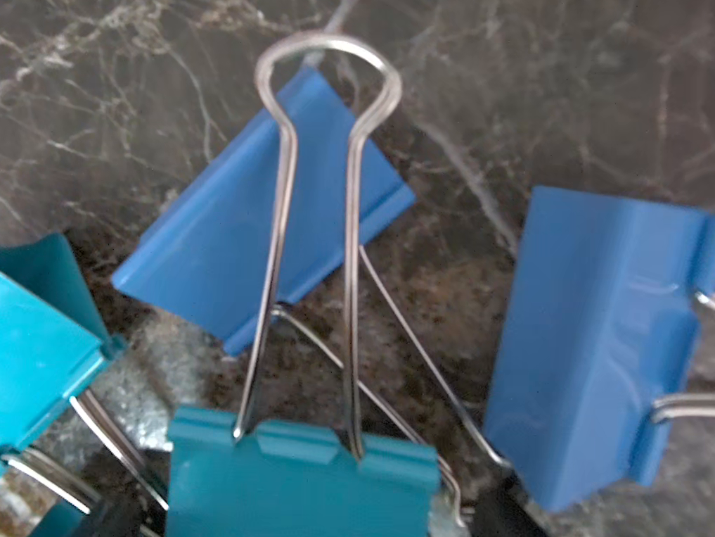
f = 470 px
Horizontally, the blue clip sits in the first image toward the right.
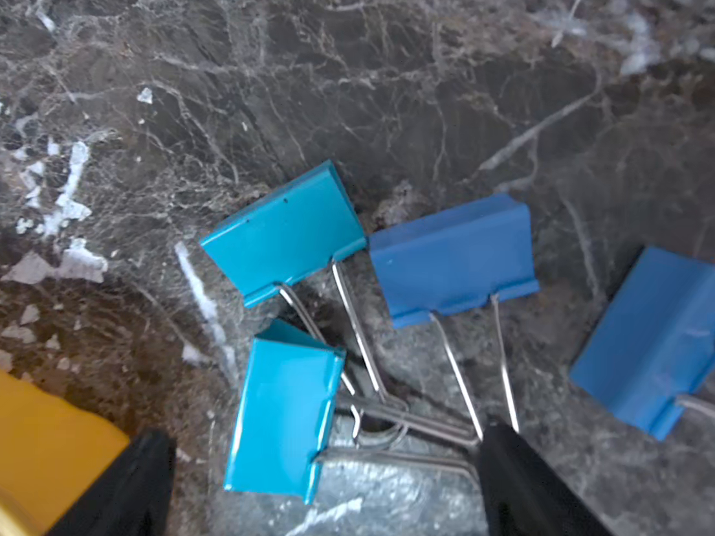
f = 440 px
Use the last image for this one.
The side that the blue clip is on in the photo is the right.
